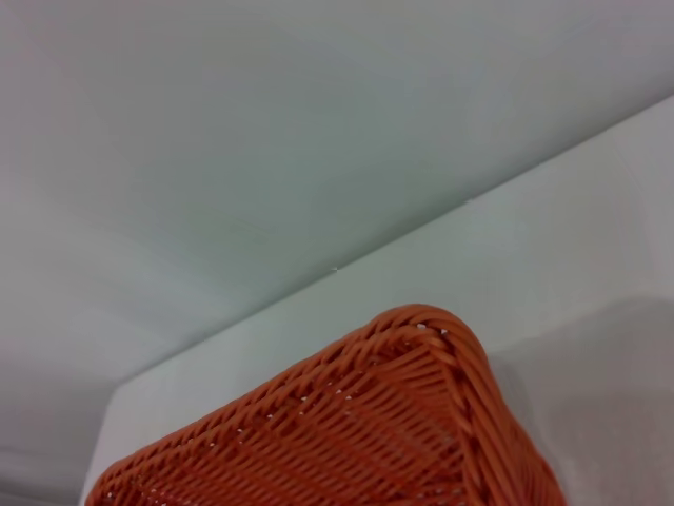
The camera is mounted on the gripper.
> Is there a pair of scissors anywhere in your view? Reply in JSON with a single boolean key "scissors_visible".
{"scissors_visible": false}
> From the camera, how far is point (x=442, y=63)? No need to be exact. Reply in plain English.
The camera depth at point (x=442, y=63) is 35 centimeters.
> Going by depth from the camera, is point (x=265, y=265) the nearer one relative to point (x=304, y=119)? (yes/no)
No.
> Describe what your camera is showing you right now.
A woven, orange-red basket sits at the bottom of the view, with only part of it in the frame. It rests on a plain white surface that meets a pale grey, wall-like surface behind it. Soft shadows fall on the white surface to the right of the basket.
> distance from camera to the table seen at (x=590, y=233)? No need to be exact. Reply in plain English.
The distance between the lens and the table seen at (x=590, y=233) is 34 centimeters.
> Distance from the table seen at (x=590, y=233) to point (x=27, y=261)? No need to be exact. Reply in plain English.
Between point (x=27, y=261) and the table seen at (x=590, y=233), the distance is 45 centimeters.
